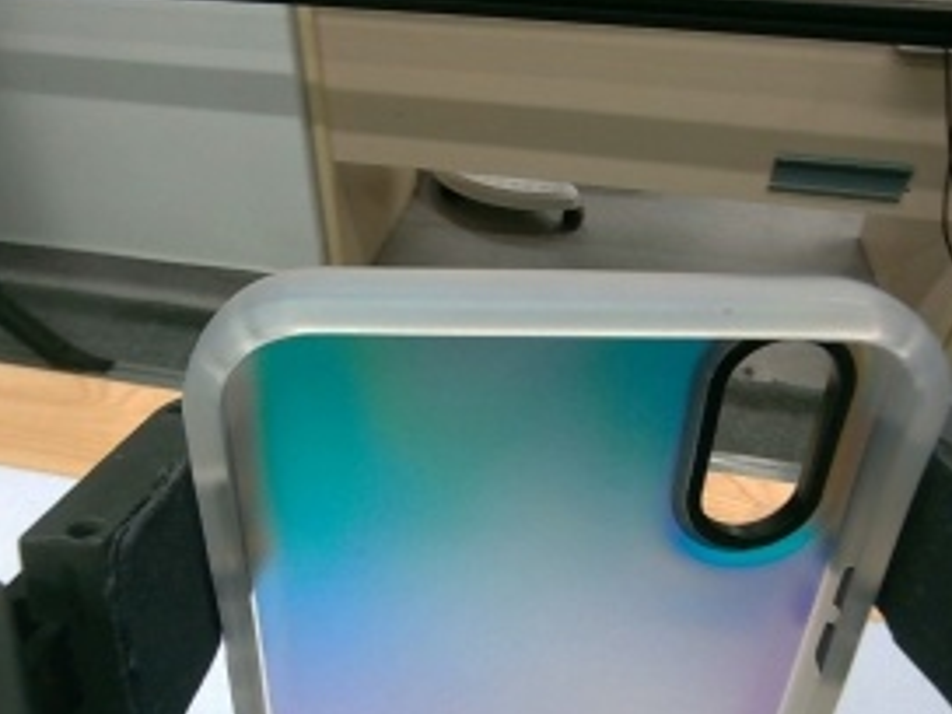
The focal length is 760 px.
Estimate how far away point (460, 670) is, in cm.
8.6
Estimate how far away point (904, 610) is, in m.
0.083
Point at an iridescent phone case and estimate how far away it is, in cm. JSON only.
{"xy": [509, 638], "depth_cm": 8.5}
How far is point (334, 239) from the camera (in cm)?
153.0
